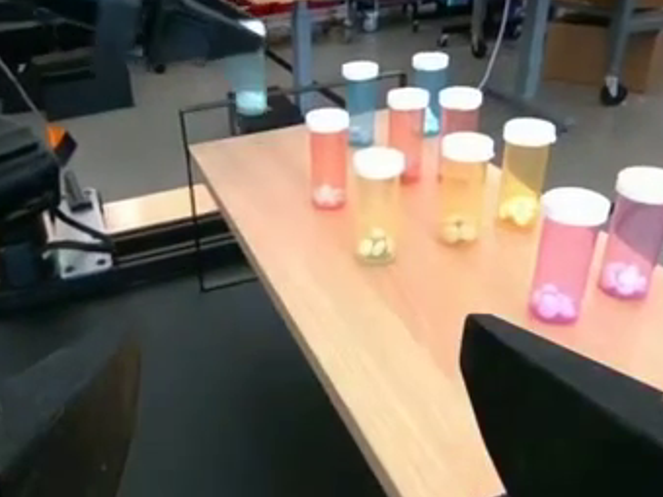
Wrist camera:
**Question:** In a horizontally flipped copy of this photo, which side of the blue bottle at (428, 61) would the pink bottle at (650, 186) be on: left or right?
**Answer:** left

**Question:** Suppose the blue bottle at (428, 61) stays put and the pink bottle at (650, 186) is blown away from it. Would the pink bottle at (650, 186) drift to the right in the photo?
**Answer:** yes

